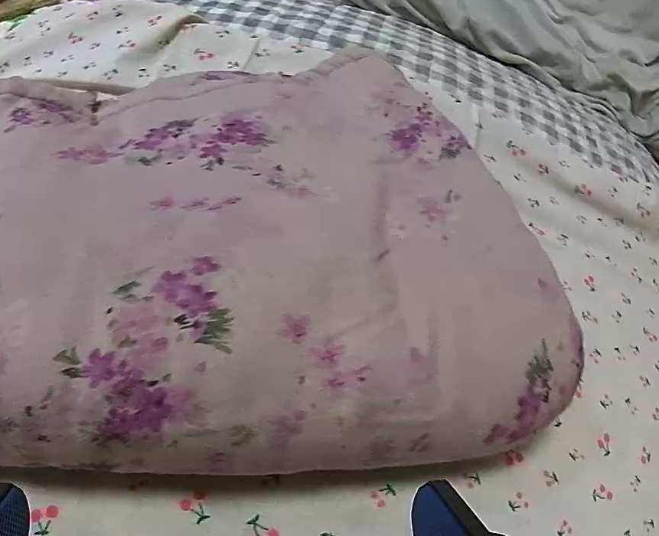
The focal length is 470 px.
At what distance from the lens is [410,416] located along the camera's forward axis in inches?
7.08

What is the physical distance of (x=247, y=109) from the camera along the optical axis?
29.6 cm

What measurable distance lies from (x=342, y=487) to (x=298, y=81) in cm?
28.6

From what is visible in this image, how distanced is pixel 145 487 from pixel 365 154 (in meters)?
0.214

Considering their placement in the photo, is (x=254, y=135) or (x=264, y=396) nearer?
(x=264, y=396)

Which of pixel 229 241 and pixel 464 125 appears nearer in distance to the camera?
pixel 229 241

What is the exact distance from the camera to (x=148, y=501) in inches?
7.06

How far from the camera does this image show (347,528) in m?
0.194

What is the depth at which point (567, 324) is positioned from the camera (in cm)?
21.2

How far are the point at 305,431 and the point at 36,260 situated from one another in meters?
0.127

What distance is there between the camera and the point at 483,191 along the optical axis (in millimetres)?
258

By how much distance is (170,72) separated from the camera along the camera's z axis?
0.386 m

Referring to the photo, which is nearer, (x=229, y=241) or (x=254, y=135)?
(x=229, y=241)

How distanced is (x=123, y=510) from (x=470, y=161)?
26.6 cm

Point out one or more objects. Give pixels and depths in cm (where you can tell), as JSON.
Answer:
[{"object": "cherry-print sheet", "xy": [641, 426]}, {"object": "folded purple floral quilt", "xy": [143, 287], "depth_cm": 16.8}]

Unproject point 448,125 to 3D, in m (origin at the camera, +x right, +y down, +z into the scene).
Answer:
(0.081, -0.094, 0.297)

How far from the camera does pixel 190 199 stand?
21.3cm

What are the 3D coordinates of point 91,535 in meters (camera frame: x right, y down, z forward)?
(-0.100, 0.115, 0.161)
